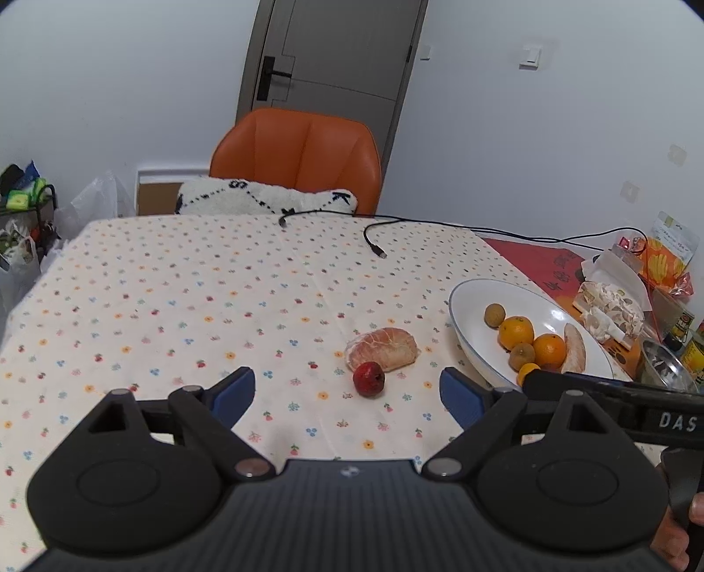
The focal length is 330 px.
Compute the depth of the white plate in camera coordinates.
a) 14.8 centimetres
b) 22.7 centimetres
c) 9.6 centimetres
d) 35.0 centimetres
d
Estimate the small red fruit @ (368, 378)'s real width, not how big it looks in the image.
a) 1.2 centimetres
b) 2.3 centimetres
b
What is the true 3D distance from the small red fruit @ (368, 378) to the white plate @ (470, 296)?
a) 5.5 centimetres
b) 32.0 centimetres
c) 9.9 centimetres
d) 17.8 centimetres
d
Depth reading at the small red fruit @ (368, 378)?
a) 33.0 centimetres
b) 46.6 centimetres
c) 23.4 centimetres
c
